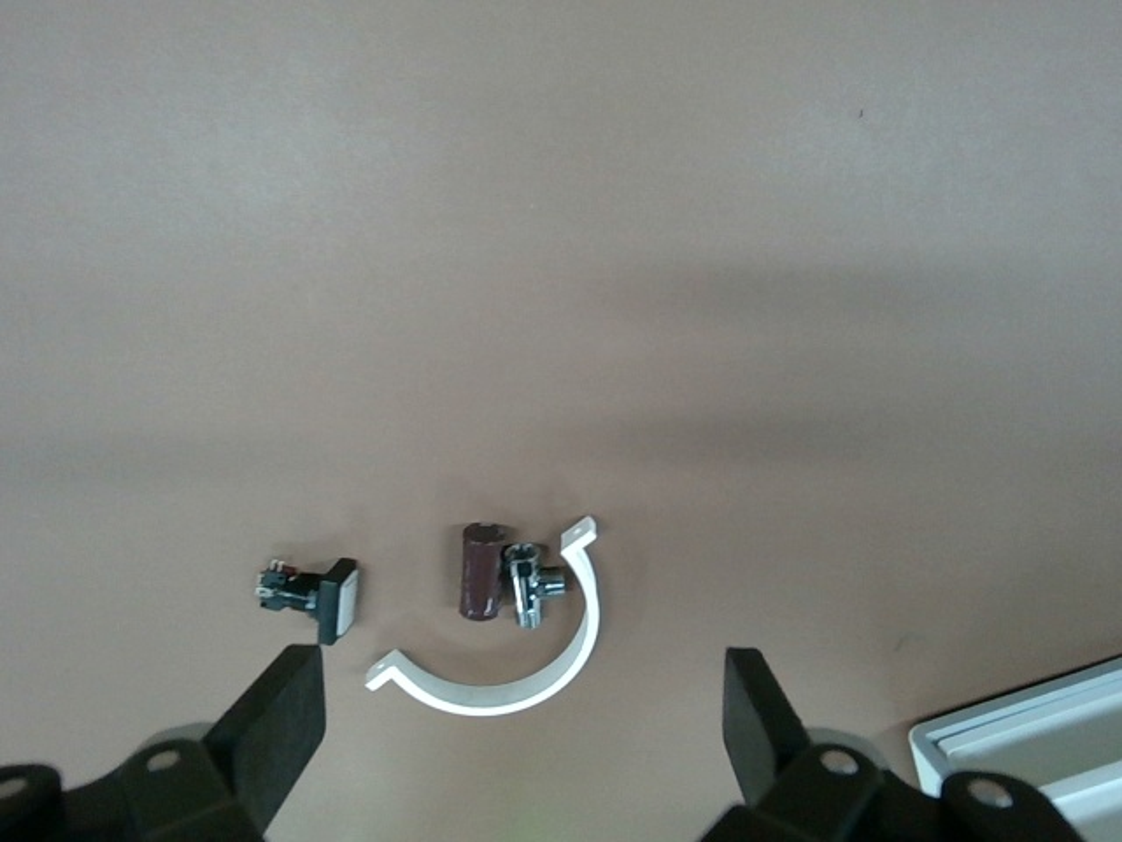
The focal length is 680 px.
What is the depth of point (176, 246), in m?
0.402
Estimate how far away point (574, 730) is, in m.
0.527
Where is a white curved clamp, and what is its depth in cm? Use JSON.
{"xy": [468, 700], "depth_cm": 49.6}
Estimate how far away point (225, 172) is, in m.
0.392
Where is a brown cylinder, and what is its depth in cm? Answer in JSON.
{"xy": [481, 579], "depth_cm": 45.2}
